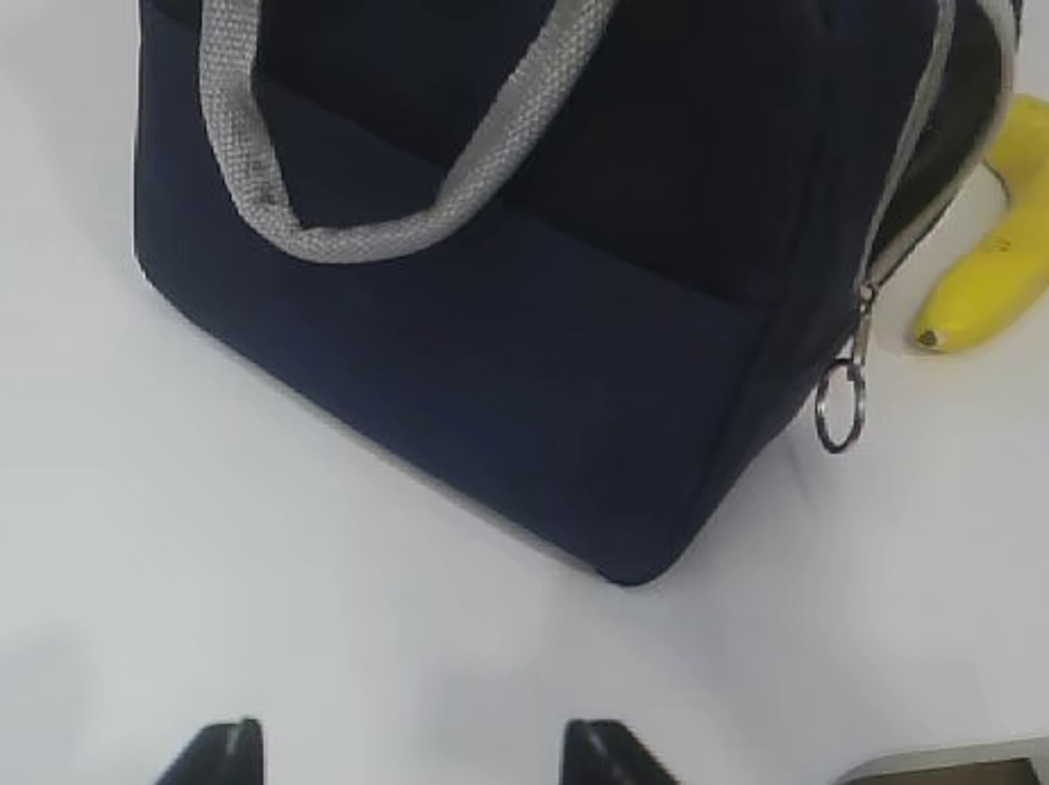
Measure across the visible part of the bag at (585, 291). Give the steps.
Real size ≈ 22.3 cm
Endpoints: (162, 291), (875, 291)
Size in the image = 875 - 162 = 713 px
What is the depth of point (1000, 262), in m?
0.424
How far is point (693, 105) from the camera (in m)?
0.236
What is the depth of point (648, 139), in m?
0.247
